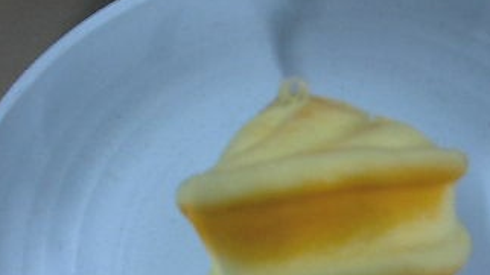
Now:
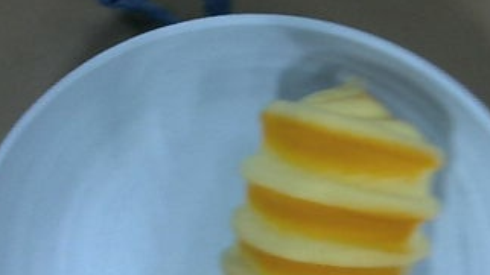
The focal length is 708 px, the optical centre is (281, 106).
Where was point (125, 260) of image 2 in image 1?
[149, 262]
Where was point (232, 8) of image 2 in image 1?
out of view
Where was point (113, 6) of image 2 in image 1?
out of view
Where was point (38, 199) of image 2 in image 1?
[41, 184]
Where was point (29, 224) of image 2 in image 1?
[29, 214]
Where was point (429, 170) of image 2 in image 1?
moved
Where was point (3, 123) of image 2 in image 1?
out of view
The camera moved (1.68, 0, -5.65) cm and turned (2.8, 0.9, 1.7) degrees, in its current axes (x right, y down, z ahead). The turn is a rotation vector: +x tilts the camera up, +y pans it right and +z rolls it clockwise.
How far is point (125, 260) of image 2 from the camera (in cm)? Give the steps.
Match in image 1: (149, 262)
Lens distortion: small
Corrected for the turn = (149, 262) rotated by (-2.8, -0.9, -1.7) degrees = (141, 303)
Disparity in y = 303 - 260 = 43 px
Pixels from centre = 303 - 106 = 197 px
Depth = (focal length · move down - pixels from centre · move ahead) / disparity = (708 · 0 - 197 · (-5.65)) / 43 = (0 - (-1113.05)) / 43 = 1113.05 / 43 = 25.9 cm
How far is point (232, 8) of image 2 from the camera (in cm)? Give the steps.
Match in image 1: out of view, so can't triangulate
Estimated depth ≈ 24.0 cm
